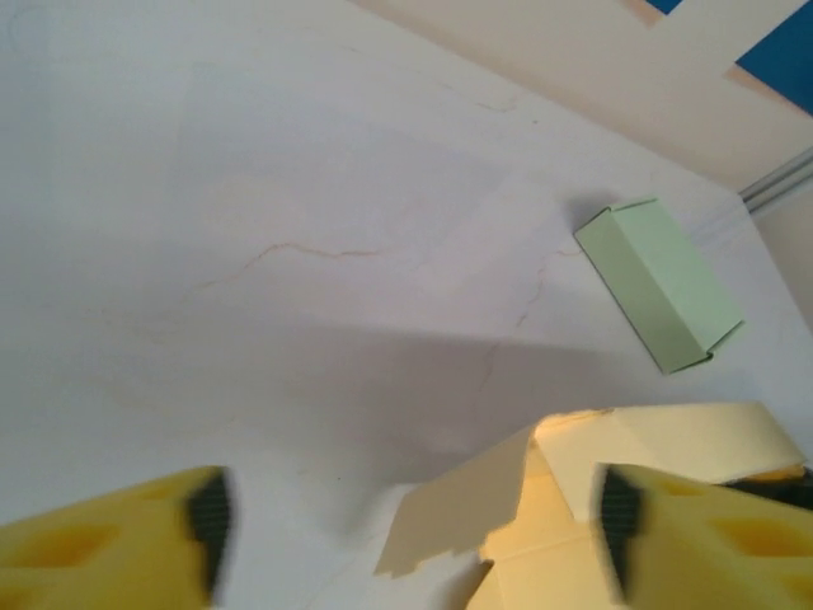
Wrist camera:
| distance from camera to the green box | 42 cm. |
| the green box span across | 15 cm. |
